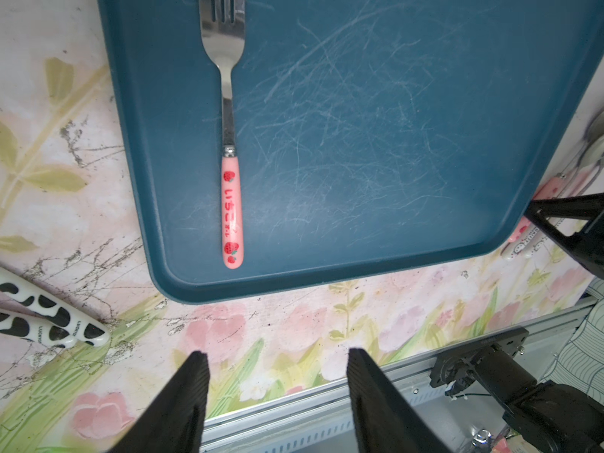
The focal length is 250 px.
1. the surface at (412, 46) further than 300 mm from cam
No
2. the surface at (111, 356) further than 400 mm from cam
No
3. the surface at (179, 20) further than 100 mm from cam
Yes
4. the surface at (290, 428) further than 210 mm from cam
Yes
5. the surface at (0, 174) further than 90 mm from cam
Yes
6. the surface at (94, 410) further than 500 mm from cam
No
